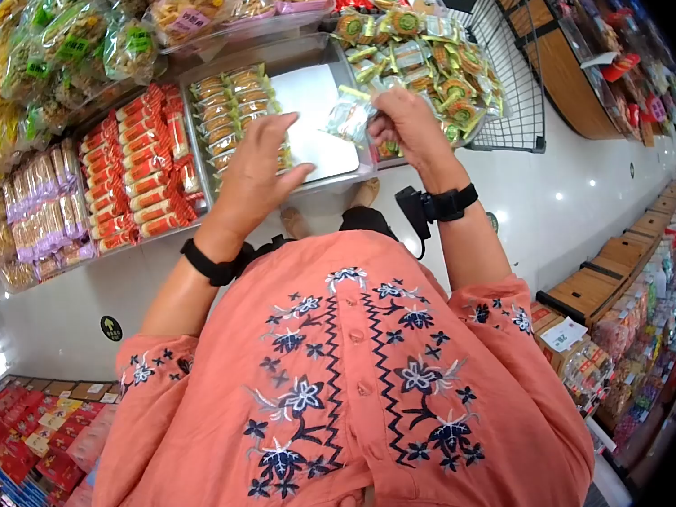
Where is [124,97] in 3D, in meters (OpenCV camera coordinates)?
(-0.394, -0.303, 0.344)

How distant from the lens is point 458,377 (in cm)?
16.4

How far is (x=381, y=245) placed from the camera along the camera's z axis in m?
0.36

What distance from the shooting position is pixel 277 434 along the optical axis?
140 mm

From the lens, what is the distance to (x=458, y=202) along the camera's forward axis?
31.1 centimetres

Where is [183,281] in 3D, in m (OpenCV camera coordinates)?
(-0.187, 0.035, 0.300)

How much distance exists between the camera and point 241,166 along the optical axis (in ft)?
0.95

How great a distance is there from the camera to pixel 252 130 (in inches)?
11.26

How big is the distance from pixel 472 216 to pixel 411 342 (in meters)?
0.20

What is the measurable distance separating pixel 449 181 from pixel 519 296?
17.2cm

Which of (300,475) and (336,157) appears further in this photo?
(336,157)

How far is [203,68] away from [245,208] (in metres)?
0.34

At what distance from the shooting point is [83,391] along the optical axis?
3.742ft

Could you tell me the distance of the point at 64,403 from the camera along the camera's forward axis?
0.98 metres

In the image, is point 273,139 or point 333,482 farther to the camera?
point 273,139

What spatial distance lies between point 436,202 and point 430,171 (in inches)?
1.52

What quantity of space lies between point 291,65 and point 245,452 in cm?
63.1

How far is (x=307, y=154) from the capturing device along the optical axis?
51.3 cm

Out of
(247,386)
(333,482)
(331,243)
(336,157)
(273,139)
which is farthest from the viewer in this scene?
(336,157)

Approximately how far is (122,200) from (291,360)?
455mm

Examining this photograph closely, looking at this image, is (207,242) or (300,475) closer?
(300,475)

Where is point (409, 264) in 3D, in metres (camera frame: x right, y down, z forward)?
(0.086, 0.013, 0.325)

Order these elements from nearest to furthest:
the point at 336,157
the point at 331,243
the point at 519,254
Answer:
the point at 331,243, the point at 336,157, the point at 519,254
